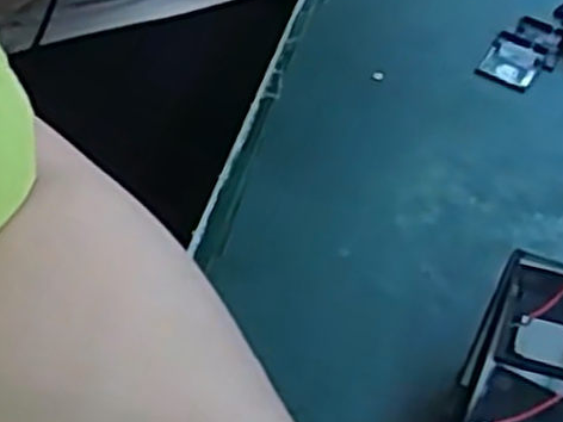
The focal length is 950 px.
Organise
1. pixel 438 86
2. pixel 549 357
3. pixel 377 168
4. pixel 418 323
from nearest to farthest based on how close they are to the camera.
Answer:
1. pixel 549 357
2. pixel 418 323
3. pixel 377 168
4. pixel 438 86

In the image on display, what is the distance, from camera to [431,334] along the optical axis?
323 millimetres

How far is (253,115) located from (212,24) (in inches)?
11.74

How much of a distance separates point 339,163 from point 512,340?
14.0 centimetres

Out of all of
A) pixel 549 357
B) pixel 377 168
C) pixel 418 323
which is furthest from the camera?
pixel 377 168

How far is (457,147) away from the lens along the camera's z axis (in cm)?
39.0

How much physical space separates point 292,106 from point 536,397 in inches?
7.39

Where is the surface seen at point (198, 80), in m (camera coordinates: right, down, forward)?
(-0.057, -0.089, 0.652)

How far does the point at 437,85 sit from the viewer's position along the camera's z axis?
419mm

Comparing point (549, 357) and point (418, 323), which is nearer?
point (549, 357)

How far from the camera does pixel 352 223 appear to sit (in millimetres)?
351

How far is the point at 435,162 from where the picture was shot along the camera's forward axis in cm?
38.2

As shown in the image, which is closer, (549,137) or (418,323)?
(418,323)

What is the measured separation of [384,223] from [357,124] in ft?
0.18

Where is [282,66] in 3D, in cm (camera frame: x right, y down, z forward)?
(0.0, -6.3, 41.3)

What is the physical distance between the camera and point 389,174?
1.224 ft

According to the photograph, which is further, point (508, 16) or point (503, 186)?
point (508, 16)

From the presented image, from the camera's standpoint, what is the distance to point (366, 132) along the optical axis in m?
0.39

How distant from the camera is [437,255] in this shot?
348 millimetres

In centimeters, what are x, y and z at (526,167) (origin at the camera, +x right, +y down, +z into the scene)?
(9.9, -1.8, 38.5)

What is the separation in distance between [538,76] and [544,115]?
0.02 metres

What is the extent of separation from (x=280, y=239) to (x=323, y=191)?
31mm

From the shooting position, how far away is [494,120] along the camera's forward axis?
0.41 m
